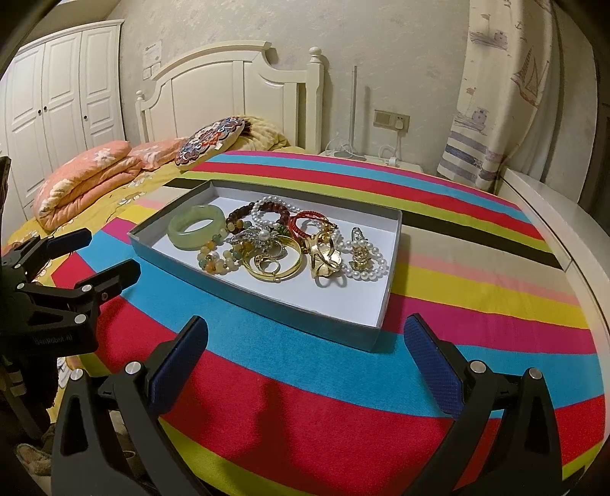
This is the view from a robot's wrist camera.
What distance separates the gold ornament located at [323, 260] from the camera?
20.4 centimetres
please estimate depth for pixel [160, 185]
85.6 centimetres
